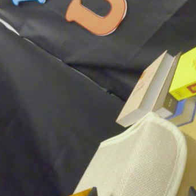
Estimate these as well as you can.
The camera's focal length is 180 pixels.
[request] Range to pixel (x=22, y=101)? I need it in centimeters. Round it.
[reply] 102 cm
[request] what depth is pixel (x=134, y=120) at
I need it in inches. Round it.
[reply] 21 in
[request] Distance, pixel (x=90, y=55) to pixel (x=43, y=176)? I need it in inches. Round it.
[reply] 32 in
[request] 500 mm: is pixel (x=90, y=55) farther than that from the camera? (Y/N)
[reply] Y
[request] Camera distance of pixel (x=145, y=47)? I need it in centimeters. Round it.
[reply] 80 cm
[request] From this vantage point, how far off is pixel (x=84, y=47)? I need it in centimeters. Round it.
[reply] 100 cm
